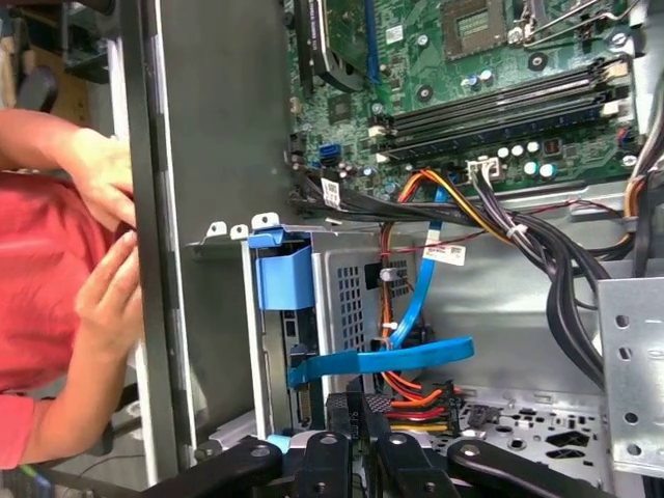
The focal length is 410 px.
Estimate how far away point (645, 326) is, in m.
0.124
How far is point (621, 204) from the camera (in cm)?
24.8
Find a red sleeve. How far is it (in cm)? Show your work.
Position in the image: (17, 409)
Edges: (17, 396), (17, 465)
Apparent span = 465 - 396 = 69 px
Physical span ≈ 9.2 cm
Distance = focal length × physical span / apparent span = 410 × 9.2 / 69 = 54.7 cm
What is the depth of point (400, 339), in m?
0.257
